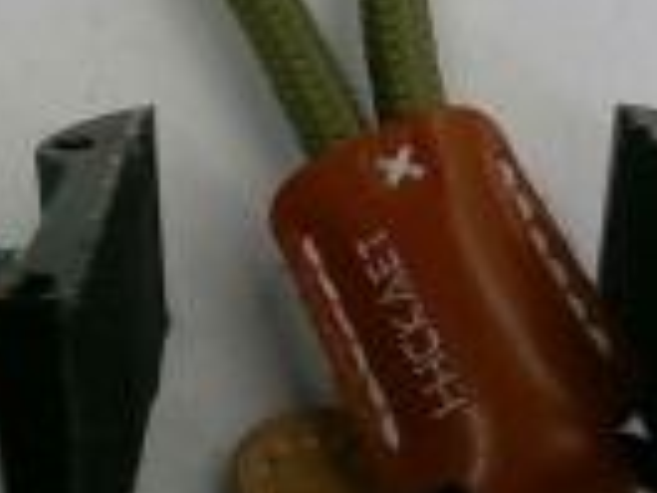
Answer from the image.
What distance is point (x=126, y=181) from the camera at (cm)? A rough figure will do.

8 cm.

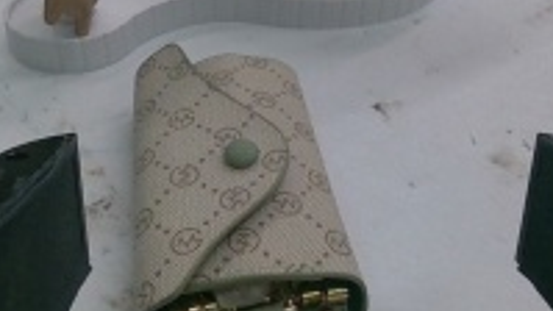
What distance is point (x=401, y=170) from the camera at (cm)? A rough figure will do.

22 cm.

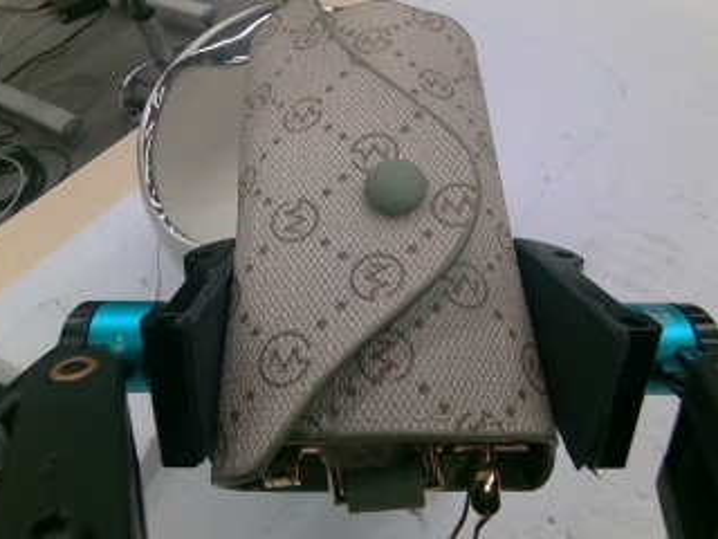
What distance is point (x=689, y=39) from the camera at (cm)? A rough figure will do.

34 cm.

